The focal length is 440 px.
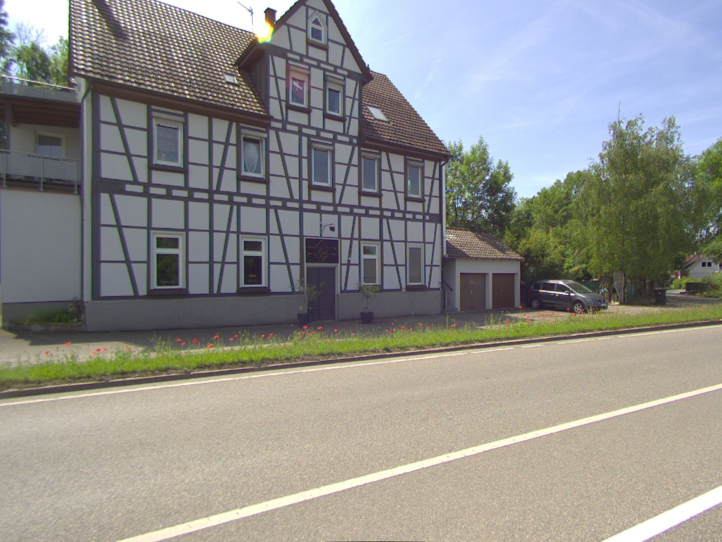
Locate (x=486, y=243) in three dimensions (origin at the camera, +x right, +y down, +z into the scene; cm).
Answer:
(789, -166, 2761)

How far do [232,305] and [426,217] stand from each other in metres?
11.2

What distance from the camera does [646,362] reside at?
7.35 meters

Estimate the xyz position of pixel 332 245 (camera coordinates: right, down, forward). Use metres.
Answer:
(-1.28, -1.10, 20.23)

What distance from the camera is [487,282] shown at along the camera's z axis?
26433 mm

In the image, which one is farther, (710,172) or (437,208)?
(710,172)

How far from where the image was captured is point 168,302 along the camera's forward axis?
1634cm

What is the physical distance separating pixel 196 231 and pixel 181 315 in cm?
304

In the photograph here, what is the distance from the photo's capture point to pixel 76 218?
593 inches

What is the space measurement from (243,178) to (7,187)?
24.9 ft

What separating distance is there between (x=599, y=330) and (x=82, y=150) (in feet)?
54.9

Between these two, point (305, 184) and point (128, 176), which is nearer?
point (128, 176)

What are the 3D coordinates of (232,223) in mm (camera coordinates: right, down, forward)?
(-5055, -1796, 17826)

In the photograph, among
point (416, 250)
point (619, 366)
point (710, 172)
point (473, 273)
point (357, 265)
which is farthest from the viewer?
point (710, 172)

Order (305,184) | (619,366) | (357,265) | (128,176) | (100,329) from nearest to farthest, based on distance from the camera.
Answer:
1. (619,366)
2. (100,329)
3. (128,176)
4. (305,184)
5. (357,265)

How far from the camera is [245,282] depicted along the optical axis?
59.5 feet

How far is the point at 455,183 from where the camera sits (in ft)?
106

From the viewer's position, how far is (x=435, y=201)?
23883mm

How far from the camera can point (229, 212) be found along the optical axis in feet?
58.3

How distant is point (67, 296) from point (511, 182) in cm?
2842

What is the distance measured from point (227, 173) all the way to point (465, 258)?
13922mm

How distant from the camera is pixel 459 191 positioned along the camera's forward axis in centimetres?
3066

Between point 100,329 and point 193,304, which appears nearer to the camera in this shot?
point 100,329
